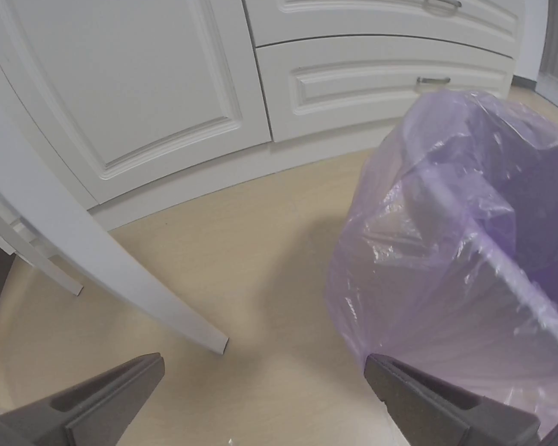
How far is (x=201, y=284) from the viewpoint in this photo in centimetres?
34.2

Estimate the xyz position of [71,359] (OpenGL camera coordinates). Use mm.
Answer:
(-381, -240, -258)

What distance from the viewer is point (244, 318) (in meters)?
0.296

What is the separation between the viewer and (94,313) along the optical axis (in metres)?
0.321

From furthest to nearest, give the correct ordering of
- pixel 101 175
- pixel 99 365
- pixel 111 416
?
pixel 101 175
pixel 99 365
pixel 111 416

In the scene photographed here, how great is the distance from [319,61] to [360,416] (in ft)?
1.758

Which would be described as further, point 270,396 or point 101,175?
point 101,175

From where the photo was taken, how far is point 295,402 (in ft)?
0.704

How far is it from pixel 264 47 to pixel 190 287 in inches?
16.27

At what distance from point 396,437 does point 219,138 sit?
53.6cm

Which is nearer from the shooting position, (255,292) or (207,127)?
(255,292)

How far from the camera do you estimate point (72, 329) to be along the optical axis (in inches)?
11.80

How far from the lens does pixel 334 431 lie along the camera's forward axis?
0.186m

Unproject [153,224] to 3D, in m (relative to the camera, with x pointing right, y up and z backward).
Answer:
(-0.287, 0.003, -0.465)

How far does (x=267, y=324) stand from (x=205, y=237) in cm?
21.1

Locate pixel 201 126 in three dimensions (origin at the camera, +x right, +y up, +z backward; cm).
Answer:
(-13.9, 18.0, -38.1)

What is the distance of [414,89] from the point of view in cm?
43.0

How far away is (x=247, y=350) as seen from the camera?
0.869ft

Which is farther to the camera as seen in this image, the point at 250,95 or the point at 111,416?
the point at 250,95

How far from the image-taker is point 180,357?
0.861 ft

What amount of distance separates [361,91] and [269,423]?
1.891 ft

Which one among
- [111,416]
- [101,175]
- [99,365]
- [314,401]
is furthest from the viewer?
[101,175]

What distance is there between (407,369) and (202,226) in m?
0.423
